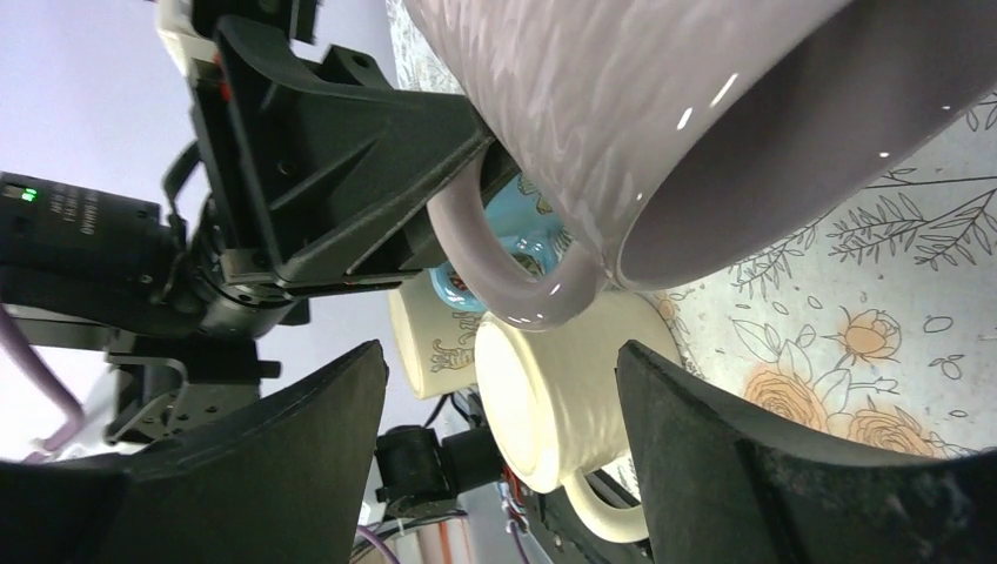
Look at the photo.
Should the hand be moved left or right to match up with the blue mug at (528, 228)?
I'm going with right.

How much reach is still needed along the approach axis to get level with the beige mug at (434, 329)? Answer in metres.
Looks like 0.128 metres.

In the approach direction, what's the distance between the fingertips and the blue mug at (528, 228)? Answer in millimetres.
Estimated 168 millimetres.

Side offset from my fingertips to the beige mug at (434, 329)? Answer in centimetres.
Looks like 4.8 centimetres to the left.

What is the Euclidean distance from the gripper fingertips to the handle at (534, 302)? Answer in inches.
Around 1.1 inches to the handle at (534, 302).

